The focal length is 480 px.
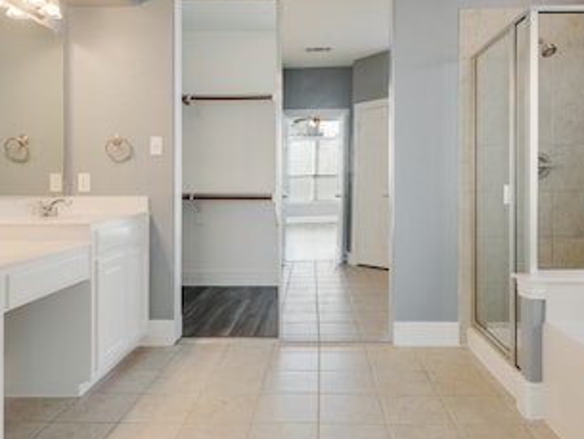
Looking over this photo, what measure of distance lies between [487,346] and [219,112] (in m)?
3.24

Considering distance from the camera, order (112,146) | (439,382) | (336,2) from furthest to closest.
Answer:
(336,2), (112,146), (439,382)

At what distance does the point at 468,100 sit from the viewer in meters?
2.94

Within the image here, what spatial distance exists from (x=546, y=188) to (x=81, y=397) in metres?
2.68

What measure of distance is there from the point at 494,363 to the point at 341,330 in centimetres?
108

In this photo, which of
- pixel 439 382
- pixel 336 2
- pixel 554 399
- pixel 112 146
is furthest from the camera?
pixel 336 2

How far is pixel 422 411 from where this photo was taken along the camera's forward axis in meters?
2.26

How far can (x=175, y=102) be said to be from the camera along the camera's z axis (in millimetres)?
3016

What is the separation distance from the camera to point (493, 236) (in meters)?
2.79

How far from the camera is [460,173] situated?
2974mm

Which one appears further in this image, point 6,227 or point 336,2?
point 336,2

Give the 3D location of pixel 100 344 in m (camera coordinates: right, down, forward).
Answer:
(-0.95, 0.60, 2.48)

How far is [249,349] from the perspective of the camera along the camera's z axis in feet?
10.1

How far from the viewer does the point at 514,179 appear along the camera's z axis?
2436 mm

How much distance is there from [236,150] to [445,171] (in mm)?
2372

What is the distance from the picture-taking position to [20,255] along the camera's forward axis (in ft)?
6.16

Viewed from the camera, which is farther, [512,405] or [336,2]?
[336,2]

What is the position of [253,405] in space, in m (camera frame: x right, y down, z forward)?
(-0.17, 0.86, 2.35)

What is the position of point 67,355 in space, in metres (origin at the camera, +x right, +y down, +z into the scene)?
(-1.07, 0.64, 2.41)

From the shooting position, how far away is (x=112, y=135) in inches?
120

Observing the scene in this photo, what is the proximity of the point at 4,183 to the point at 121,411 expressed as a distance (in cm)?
134

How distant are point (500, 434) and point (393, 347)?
1.03 metres

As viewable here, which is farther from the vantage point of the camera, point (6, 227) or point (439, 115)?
point (439, 115)
